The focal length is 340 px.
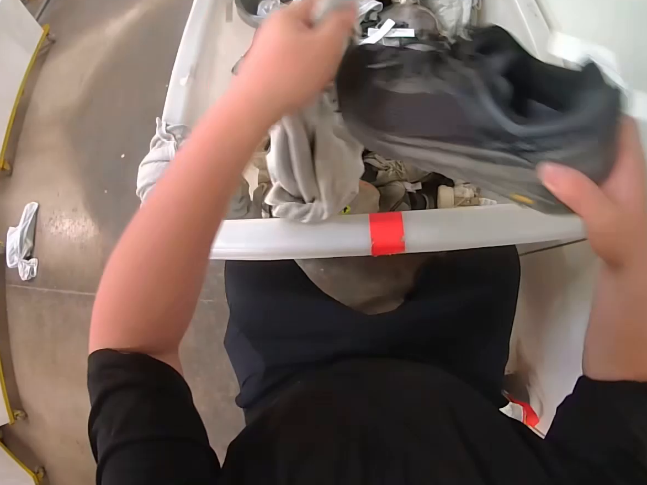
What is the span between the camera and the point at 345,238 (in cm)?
48.8

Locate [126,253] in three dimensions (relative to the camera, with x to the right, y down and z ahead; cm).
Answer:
(-16.1, 1.1, 24.2)

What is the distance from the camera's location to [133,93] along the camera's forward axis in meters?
1.442

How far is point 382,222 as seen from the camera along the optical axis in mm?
480

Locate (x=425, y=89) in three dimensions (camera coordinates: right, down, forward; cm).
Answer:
(7.6, -11.7, 23.1)

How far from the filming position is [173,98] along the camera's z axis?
563 mm

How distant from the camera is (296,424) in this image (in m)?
0.560

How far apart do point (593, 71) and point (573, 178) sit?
0.076 m

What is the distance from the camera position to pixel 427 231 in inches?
18.32

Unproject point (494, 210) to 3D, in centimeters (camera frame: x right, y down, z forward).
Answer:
(25.1, -4.4, 45.4)

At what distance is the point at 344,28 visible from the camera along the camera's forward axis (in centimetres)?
24.0

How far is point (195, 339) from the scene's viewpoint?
1.316 metres

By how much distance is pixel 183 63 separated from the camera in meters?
0.569
